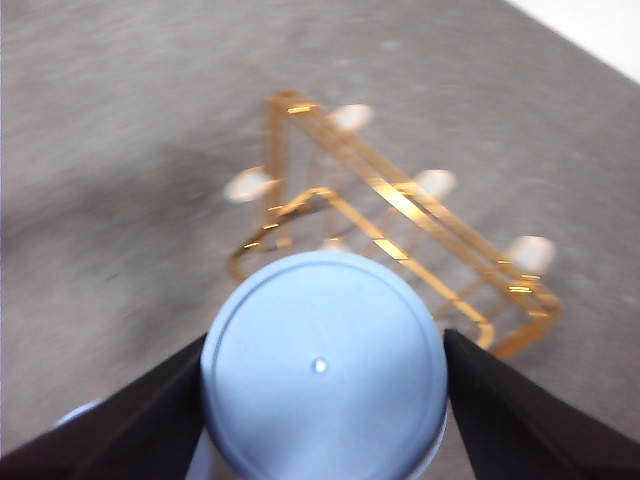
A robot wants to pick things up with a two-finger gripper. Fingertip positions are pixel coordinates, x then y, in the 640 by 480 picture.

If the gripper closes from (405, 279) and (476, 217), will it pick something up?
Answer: Yes

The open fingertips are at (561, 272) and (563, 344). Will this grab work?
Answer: No

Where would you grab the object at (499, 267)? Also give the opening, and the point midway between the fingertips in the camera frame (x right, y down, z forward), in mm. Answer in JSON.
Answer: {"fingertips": [[425, 275], [470, 233]], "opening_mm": 46, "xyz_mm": [78, 10, 293]}

